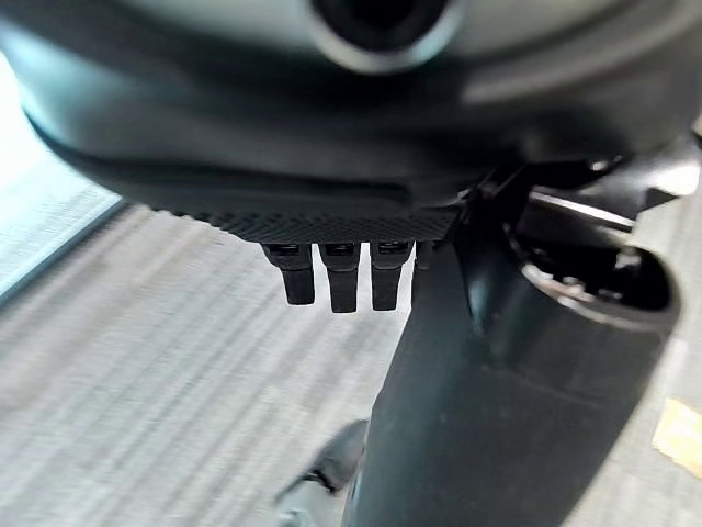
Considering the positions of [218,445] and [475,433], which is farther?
[218,445]

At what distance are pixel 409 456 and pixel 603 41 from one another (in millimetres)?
81

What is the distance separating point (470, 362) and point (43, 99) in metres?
0.078

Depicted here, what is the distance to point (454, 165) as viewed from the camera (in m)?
0.054

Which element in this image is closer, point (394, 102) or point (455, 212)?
point (394, 102)

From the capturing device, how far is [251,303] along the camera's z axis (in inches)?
26.44

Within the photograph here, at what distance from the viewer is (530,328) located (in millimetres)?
53

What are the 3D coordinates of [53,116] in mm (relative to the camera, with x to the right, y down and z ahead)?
(-46, -24, 49)

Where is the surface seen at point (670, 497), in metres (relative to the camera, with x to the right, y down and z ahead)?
(0.575, 0.419, 0.616)

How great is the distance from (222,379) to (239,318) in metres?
0.115

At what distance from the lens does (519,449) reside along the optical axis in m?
0.062

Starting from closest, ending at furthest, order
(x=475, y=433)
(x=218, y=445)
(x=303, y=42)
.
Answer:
(x=303, y=42)
(x=475, y=433)
(x=218, y=445)

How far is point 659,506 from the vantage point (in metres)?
0.604

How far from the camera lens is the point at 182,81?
4.7 cm

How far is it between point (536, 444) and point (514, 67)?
0.062m

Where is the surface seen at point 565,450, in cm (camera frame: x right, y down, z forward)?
(3.6, 3.2, 6.1)

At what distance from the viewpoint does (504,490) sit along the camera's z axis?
0.219 ft

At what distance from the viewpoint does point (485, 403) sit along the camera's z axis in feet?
0.200

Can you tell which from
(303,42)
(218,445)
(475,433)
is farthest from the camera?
(218,445)

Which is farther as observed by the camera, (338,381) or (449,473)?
(338,381)

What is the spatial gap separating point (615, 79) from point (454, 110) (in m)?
0.021

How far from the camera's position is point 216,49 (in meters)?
0.043
